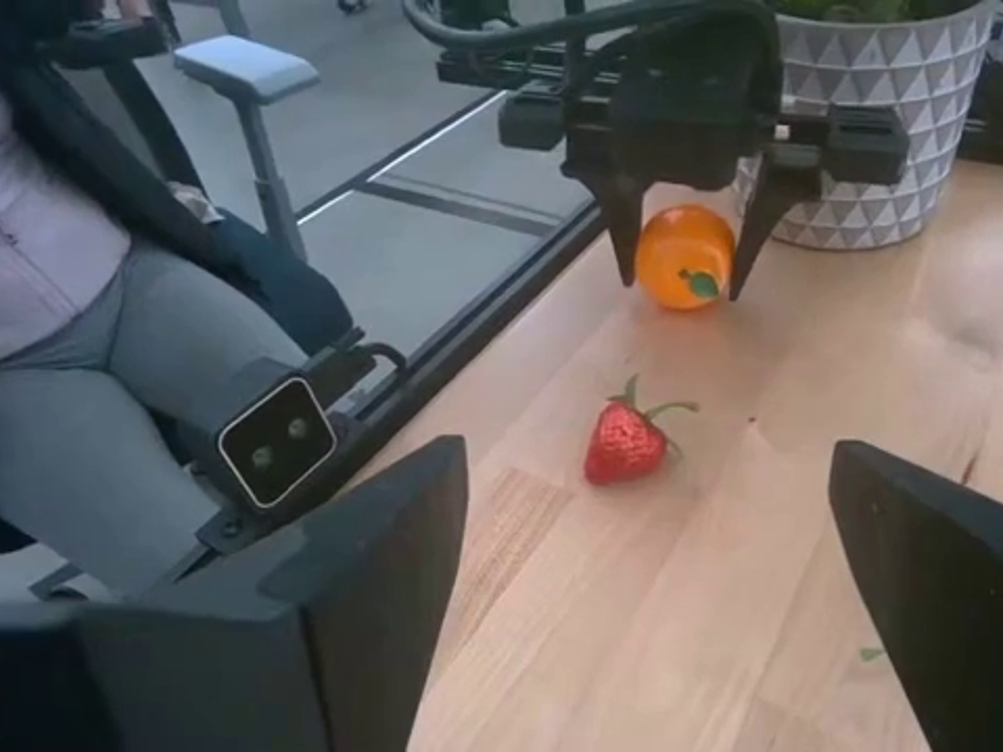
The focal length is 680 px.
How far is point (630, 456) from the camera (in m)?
0.271
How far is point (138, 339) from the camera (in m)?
0.703
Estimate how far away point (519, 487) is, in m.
0.292
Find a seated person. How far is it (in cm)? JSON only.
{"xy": [65, 314], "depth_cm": 66.0}
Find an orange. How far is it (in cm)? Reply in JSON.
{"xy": [684, 255], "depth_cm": 34.4}
